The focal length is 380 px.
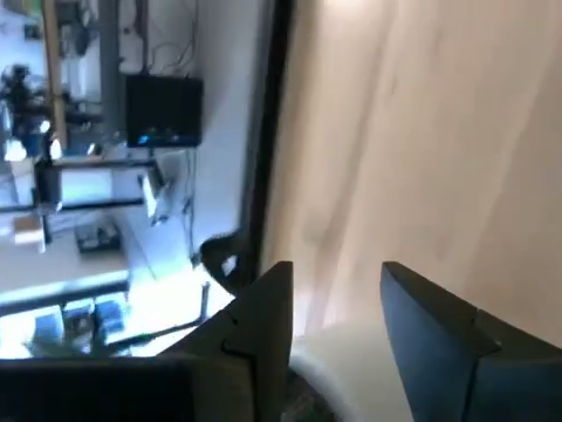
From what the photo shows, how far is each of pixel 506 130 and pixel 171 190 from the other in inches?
137.10

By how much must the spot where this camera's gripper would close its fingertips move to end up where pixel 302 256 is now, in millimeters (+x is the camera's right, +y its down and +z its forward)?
(-1, 15, 184)

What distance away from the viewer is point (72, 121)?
2.98 metres

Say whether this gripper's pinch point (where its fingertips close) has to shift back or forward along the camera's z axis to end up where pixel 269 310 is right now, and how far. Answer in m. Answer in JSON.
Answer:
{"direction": "back", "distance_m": 0.034}

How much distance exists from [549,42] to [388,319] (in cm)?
12.6

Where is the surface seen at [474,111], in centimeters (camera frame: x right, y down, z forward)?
(8.7, -4.5, 16.5)

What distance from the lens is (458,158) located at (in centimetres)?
17.4

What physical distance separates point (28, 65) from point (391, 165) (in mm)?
3750

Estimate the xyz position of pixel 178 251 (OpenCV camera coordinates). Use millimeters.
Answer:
(-906, 361, 3452)

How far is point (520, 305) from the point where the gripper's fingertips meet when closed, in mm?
99

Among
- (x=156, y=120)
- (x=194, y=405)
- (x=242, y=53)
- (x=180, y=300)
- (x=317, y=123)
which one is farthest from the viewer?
(x=180, y=300)

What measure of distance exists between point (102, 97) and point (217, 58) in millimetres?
827

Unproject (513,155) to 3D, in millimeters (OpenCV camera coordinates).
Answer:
(98, -23, 152)

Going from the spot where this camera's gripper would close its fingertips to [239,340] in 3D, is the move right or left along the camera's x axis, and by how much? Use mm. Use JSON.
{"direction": "left", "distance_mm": 25}

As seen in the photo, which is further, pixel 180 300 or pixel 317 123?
pixel 180 300

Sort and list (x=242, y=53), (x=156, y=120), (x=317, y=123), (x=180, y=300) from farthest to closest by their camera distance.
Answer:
(x=180, y=300) → (x=156, y=120) → (x=242, y=53) → (x=317, y=123)

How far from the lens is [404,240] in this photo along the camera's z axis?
206 millimetres

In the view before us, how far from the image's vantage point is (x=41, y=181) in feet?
10.27

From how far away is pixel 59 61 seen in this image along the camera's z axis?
8.336 ft

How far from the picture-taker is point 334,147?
0.25m

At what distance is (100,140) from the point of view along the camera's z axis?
10.236 feet

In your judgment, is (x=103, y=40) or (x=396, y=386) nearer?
(x=396, y=386)

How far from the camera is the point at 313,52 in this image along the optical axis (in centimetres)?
25.9

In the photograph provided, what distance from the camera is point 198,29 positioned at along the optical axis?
269.7 cm

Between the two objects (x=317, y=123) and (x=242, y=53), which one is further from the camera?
(x=242, y=53)

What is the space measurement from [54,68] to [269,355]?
3.00 meters

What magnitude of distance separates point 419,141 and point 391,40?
2.30 inches
